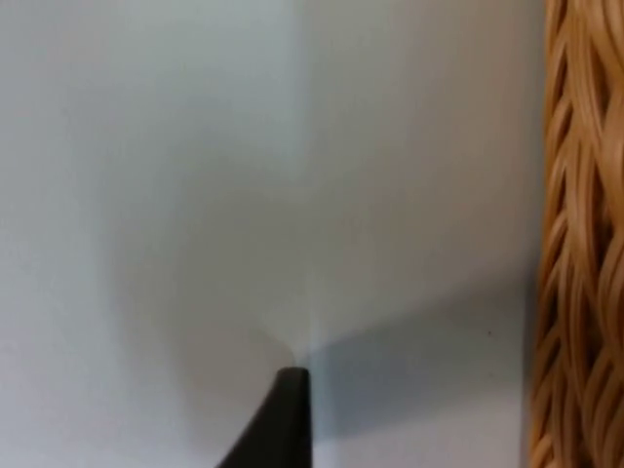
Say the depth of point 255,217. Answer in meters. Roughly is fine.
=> 0.11 m.
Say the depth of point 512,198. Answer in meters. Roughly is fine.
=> 0.12 m.
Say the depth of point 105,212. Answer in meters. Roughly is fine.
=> 0.10 m.
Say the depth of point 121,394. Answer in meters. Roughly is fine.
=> 0.11 m.
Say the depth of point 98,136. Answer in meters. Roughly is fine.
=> 0.10 m.
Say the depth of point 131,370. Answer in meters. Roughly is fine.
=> 0.11 m.
